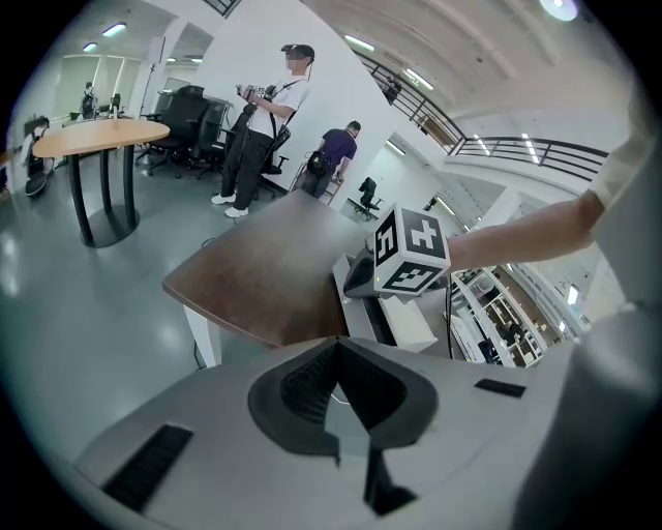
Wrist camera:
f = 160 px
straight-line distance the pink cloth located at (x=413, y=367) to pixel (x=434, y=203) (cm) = No pink cloth visible.
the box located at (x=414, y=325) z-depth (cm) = 33.7
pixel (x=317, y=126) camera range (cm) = 202.7
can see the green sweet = No.
